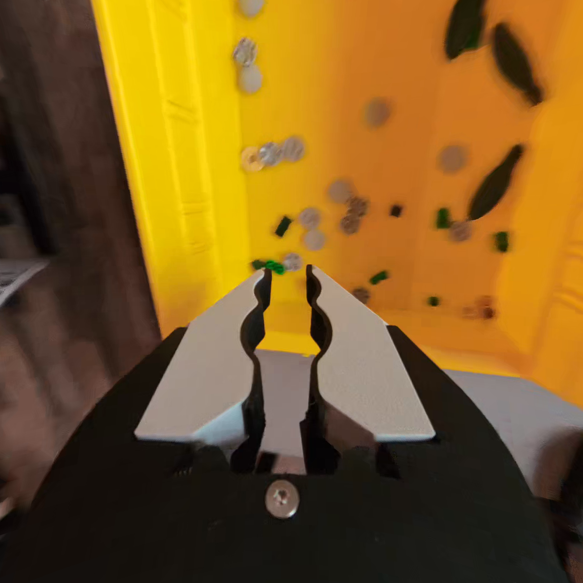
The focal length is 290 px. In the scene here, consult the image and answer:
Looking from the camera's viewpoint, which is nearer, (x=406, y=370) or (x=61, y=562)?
(x=61, y=562)

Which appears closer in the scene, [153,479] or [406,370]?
[153,479]

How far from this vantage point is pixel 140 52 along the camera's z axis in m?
0.127

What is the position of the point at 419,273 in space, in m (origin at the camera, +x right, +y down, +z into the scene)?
(0.095, -0.013, 0.213)

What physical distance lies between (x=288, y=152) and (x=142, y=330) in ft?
4.111

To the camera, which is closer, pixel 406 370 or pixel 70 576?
pixel 70 576

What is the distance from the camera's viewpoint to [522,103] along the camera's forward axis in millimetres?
169

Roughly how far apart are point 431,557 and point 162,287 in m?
0.145

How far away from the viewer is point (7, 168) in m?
1.084

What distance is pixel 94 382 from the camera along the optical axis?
1.441 meters

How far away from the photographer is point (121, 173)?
1.018 m

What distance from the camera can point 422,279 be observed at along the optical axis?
0.703ft

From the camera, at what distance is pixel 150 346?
4.171ft

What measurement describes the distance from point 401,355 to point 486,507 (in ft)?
0.125

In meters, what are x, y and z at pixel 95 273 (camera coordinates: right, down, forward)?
(-0.805, -0.073, 1.196)

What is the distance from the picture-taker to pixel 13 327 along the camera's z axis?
142.9cm

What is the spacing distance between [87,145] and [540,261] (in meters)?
1.290

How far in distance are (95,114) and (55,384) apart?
134.4 cm

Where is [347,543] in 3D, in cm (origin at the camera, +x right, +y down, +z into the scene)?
(0.9, 3.9, 4.4)

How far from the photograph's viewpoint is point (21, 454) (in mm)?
1858

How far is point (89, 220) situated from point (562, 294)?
135.0 cm
